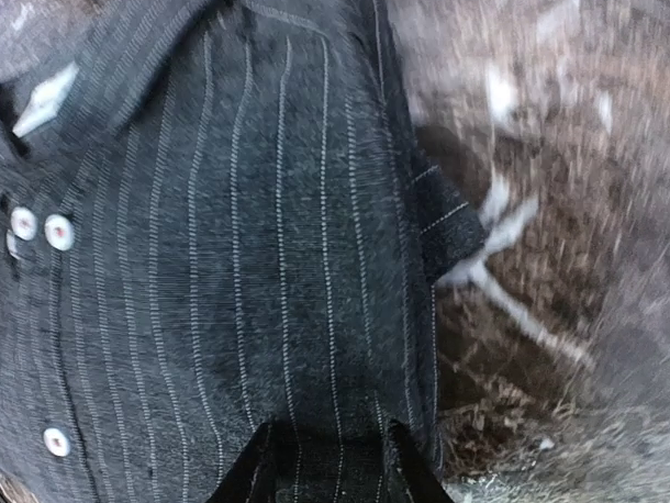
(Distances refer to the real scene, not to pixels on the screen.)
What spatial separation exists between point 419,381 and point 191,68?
0.112 m

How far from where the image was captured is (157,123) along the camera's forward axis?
4.06 inches

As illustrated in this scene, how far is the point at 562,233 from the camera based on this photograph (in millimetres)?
86

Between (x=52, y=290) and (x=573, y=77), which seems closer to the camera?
(x=573, y=77)

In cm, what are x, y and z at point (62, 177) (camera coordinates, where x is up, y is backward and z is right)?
(2.8, -11.7, -10.5)

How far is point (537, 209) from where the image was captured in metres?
0.088

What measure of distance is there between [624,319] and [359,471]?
83mm

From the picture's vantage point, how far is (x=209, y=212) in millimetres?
95

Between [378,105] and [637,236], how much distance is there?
3.09 inches

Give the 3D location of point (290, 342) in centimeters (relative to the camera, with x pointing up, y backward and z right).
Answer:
(-2.2, -9.0, -1.1)

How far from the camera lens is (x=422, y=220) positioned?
0.090m

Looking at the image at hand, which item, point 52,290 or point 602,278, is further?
point 52,290

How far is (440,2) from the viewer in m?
0.092

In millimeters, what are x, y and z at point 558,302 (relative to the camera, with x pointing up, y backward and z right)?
(-14, -87, 59)

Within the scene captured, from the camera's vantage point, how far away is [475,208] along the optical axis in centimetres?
9.4

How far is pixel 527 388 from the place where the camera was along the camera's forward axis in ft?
0.296

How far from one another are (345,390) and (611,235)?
0.081 m

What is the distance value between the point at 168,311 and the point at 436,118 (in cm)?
9.1

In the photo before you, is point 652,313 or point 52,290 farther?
point 52,290

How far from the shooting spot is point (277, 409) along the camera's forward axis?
0.296 feet

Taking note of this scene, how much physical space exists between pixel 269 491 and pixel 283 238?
0.207ft
